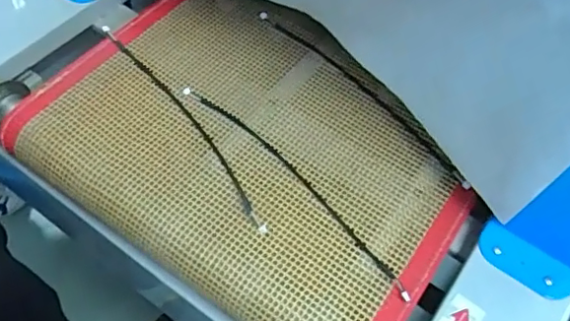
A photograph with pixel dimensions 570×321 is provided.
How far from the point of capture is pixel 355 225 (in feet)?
1.571

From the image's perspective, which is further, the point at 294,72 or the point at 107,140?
the point at 294,72

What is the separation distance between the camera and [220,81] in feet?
1.810

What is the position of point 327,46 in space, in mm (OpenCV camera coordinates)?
(45, -118, 577)

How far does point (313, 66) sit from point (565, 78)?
10.61 inches

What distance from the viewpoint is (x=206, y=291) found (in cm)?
46.0

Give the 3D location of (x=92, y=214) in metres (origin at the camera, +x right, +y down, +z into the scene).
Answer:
(-0.171, 0.048, 0.494)

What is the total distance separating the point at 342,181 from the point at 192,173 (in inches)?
5.35

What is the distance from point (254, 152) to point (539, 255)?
257 millimetres

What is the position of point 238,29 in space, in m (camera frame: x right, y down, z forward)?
(-0.050, -0.140, 0.591)

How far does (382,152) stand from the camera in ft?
1.735

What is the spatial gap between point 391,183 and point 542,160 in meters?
0.140

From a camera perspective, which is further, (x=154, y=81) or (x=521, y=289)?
(x=154, y=81)

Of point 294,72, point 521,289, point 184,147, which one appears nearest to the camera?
point 521,289

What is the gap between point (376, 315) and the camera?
428 mm

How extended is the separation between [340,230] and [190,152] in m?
0.154

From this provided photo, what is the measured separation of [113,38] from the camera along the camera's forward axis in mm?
564

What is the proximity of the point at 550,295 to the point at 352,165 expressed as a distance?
196 millimetres

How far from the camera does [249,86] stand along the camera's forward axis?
553mm

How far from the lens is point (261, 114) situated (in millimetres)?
536

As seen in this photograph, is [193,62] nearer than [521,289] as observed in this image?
No

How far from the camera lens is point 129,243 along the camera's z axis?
489mm

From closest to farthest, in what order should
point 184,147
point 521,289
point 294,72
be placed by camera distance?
point 521,289
point 184,147
point 294,72
